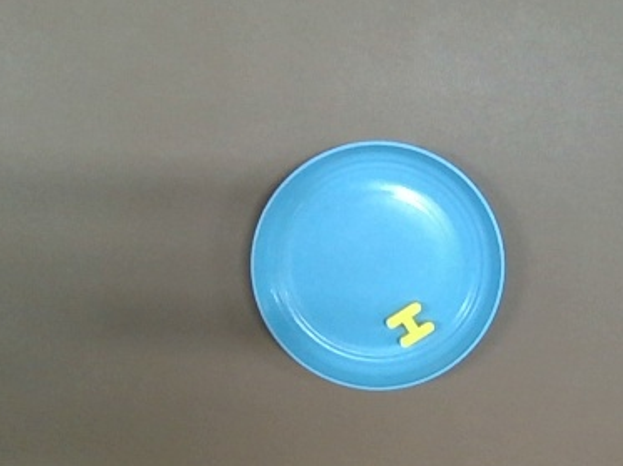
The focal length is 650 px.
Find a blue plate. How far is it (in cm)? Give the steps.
Position in the image: (376, 244)
Endpoints: (251, 265), (503, 265)
Apparent size = 503 - 251 = 252 px
Physical size: about 19.7 cm
Distance = focal length * physical size / apparent size = 650 * 19.7 / 252 = 50.8 cm
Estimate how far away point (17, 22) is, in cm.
47.0
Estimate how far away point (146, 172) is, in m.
0.502
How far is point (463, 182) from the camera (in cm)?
48.9
